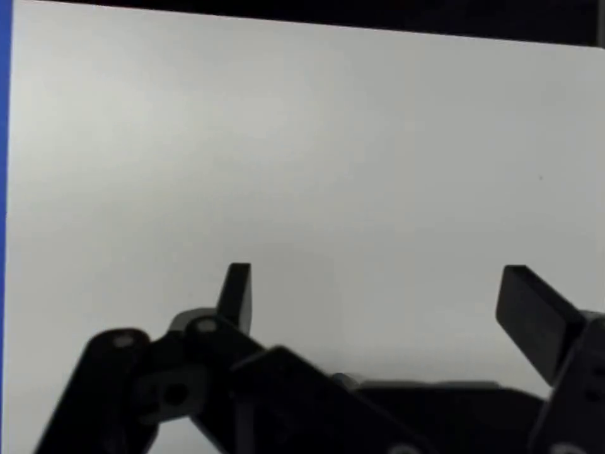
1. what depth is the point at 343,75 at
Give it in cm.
45.4 cm.
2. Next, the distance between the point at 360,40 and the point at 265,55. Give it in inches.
3.7 in.
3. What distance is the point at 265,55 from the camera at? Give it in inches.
17.4 in.
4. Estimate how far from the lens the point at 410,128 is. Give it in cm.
46.7 cm.
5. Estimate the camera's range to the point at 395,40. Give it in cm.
46.2 cm.
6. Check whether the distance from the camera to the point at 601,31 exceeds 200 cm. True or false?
False.
